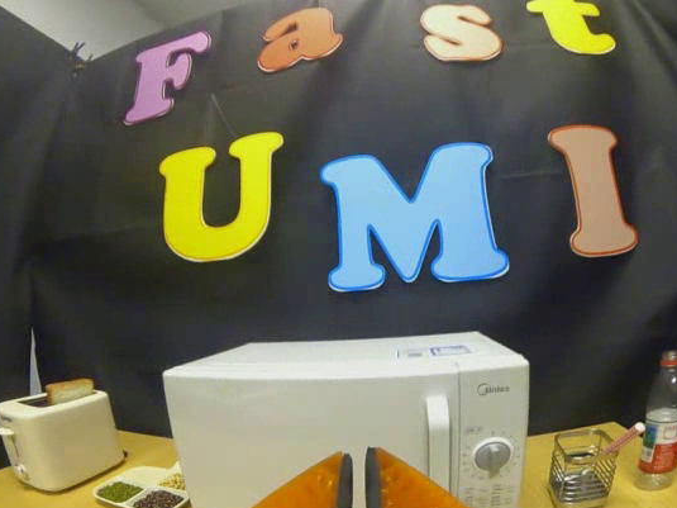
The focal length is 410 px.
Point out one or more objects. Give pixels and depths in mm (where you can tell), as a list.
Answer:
- clear square holder (581, 470)
- white microwave (348, 422): 368 mm
- vertical handle (439, 437): 340 mm
- capped plastic bottle (664, 422): 338 mm
- white toaster (58, 435): 462 mm

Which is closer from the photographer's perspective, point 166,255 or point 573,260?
point 573,260

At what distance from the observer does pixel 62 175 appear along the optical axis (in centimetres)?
93.6

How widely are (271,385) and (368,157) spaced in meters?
0.561

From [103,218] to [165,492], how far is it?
718 mm

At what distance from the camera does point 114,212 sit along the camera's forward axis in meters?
0.885

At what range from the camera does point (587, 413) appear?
0.607 metres

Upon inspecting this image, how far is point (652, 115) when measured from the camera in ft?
2.076

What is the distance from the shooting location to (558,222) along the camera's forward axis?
676 mm

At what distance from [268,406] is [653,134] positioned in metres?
0.882

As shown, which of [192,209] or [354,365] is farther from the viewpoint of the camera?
[192,209]

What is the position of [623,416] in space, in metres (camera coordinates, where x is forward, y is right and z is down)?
(0.591, 0.540, 0.340)

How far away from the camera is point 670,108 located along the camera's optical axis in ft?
2.004

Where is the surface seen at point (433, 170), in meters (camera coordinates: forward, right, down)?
(0.756, 0.177, -0.183)

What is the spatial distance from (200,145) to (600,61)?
93.8cm

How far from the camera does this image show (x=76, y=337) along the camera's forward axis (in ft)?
2.771

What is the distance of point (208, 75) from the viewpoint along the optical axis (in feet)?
3.068

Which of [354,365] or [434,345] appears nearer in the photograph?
[354,365]
